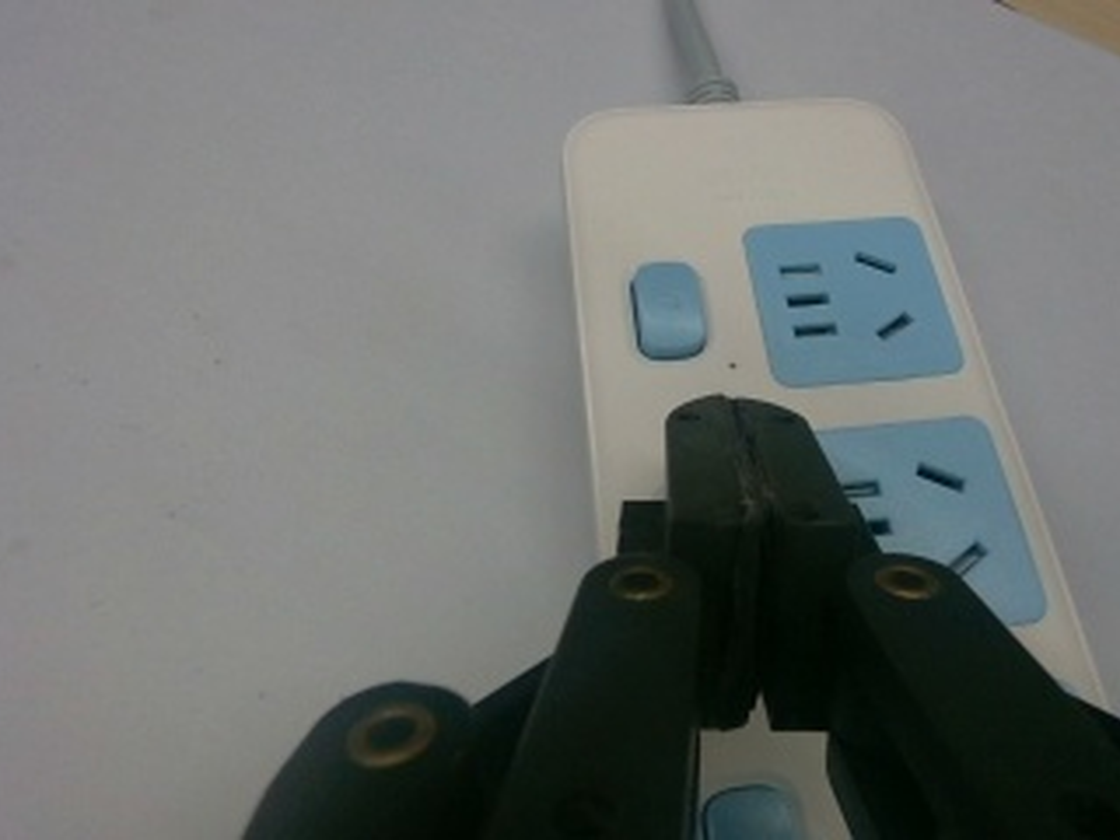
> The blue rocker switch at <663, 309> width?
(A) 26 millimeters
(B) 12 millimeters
B
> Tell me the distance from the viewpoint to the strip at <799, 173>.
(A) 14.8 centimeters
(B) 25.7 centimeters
A
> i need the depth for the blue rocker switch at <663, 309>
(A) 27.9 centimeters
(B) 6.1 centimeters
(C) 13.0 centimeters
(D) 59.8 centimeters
C
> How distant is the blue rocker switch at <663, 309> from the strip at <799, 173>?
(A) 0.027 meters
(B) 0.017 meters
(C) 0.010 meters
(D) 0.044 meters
D
